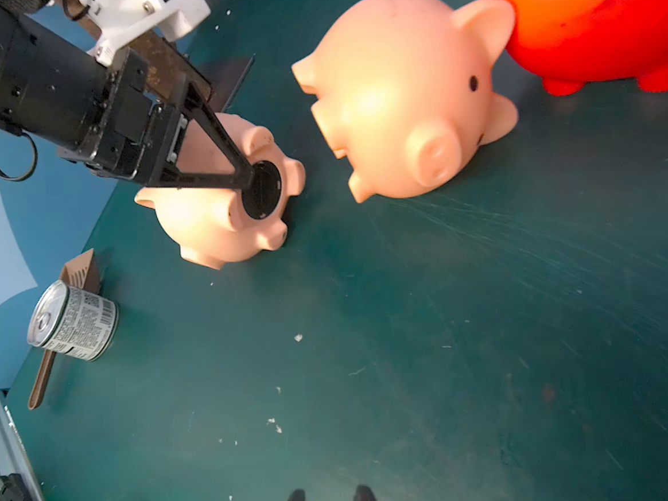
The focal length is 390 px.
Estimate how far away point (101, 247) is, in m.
0.580
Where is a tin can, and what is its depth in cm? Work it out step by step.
Pixel: (74, 321)
Endpoints: (35, 308), (111, 338)
Size in pixels = sqrt((111 - 35)^2 + (338 - 308)^2) = 82 px
Real size: about 9.6 cm
Distance = focal length * real size / size in pixels = 390 * 9.6 / 82 = 45.7 cm
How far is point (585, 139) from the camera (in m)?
0.230
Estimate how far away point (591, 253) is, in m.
0.206
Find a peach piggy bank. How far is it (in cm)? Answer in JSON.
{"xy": [407, 108], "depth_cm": 21.2}
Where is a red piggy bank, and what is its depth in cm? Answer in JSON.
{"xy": [602, 27], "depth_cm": 18.9}
